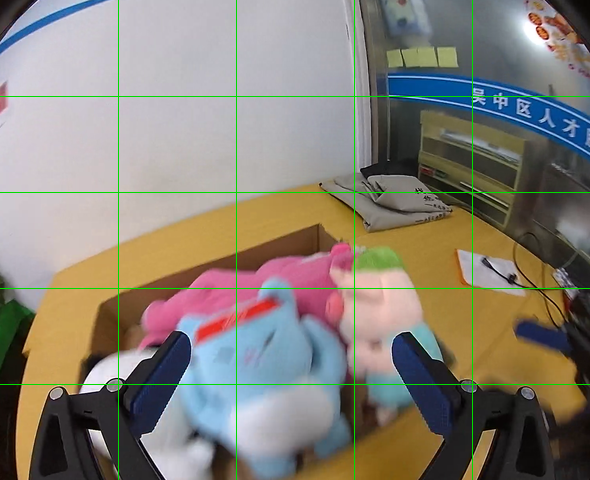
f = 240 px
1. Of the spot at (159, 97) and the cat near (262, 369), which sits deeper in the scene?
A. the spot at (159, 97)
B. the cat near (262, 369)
A
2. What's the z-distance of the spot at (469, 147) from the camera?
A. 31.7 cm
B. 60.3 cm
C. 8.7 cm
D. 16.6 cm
B
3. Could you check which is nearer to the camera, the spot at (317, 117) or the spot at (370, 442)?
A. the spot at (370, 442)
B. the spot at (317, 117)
A
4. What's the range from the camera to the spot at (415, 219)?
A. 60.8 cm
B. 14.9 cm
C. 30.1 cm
A
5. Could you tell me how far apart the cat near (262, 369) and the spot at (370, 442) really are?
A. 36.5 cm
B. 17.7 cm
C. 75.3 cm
B
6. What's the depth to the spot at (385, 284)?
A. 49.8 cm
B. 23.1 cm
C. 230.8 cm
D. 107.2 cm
B
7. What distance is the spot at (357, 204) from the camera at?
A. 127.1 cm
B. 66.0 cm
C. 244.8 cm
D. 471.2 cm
B
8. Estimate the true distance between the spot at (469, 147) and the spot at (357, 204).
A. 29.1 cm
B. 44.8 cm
B
